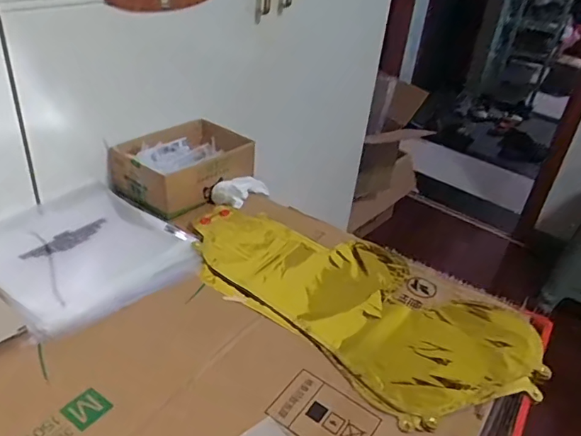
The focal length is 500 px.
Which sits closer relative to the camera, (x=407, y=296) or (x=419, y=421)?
(x=419, y=421)

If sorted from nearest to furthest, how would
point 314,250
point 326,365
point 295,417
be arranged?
point 295,417, point 326,365, point 314,250

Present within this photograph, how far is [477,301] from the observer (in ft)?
2.126

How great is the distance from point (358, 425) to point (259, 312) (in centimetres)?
16.9

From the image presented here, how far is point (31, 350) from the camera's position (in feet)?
1.632

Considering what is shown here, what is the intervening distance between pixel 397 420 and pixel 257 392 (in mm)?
137

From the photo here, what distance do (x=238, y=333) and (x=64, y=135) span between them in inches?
15.76

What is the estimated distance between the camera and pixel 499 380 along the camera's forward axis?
1.748ft

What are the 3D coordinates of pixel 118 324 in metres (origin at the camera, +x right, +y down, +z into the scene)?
(-0.184, 0.114, 0.533)

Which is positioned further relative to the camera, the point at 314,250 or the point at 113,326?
the point at 314,250

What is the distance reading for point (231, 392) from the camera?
1.574 feet

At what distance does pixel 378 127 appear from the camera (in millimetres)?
1937

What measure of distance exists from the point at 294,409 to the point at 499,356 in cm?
25.3

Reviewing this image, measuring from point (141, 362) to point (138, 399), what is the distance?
4.2 centimetres

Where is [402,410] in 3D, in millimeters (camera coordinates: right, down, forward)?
(109, 188, 484)

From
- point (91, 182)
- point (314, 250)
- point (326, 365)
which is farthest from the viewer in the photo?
point (91, 182)

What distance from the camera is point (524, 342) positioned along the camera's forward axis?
590mm

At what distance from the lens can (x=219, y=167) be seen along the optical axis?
2.486 ft

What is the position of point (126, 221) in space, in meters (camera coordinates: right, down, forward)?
(-0.226, 0.005, 0.686)

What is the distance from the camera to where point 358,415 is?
1.559 ft

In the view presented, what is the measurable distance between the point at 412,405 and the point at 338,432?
0.271 ft

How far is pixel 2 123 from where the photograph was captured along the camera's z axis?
595 millimetres

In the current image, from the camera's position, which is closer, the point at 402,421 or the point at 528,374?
the point at 402,421
